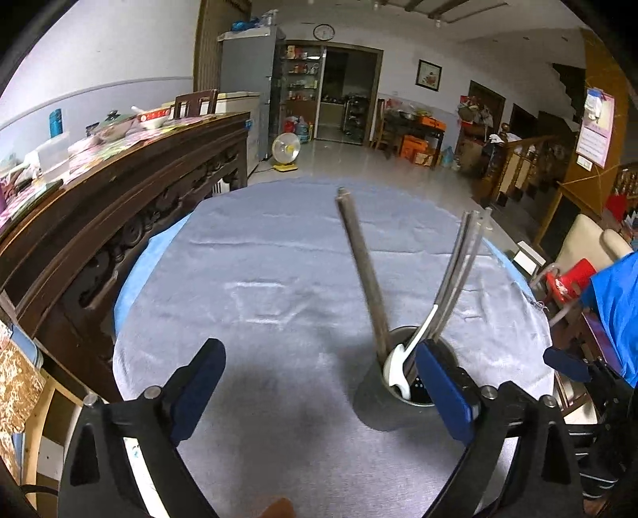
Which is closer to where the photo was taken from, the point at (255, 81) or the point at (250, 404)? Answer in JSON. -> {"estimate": "point at (250, 404)"}
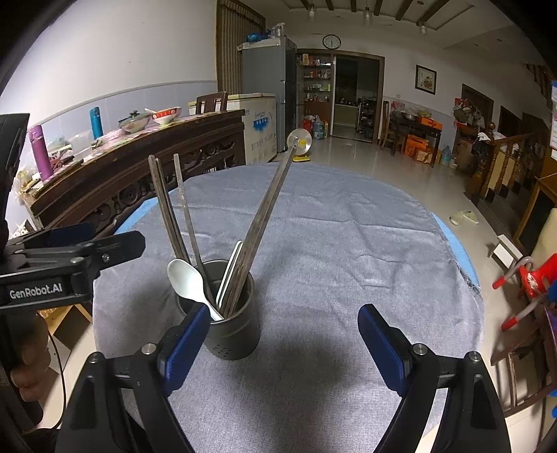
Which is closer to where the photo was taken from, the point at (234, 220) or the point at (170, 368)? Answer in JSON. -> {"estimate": "point at (170, 368)"}
